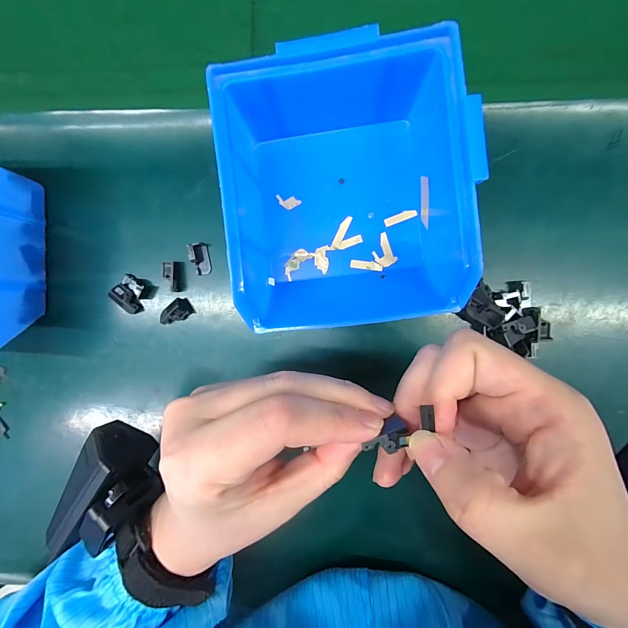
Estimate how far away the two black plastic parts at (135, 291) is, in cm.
21.8
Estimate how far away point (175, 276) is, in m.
0.212
